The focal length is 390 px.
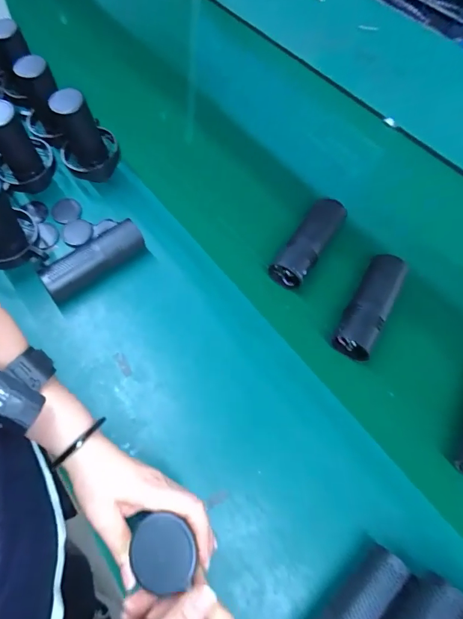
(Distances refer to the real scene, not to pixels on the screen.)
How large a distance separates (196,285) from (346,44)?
77.9 cm

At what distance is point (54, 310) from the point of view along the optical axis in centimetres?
56.0

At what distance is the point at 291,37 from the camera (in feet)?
3.175

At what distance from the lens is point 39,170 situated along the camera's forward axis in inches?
23.97

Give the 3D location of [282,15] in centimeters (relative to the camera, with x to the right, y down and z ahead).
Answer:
(12.5, -76.4, 94.3)

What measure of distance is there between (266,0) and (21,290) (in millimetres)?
929

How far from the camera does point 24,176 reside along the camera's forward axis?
1.978ft

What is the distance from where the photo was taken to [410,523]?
533 millimetres

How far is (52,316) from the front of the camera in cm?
55.7

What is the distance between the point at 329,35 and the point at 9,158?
86.9cm

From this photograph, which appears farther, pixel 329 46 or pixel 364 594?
pixel 329 46

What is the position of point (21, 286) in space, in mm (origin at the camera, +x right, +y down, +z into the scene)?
(-329, -40, 561)

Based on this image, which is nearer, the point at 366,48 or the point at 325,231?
the point at 325,231

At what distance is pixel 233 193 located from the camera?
0.778 metres

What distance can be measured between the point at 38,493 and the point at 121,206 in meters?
0.437

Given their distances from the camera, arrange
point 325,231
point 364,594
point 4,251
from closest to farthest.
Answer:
point 364,594 → point 4,251 → point 325,231

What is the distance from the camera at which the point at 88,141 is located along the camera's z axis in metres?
0.621

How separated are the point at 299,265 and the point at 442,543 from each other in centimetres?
36.4

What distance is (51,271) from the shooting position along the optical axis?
1.727 feet

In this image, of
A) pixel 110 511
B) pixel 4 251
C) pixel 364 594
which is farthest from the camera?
pixel 4 251

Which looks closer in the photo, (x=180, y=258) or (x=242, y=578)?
(x=242, y=578)

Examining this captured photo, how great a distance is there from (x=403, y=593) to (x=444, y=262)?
498mm

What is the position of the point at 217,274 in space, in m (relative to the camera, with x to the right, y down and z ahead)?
(-0.030, -0.065, 0.635)
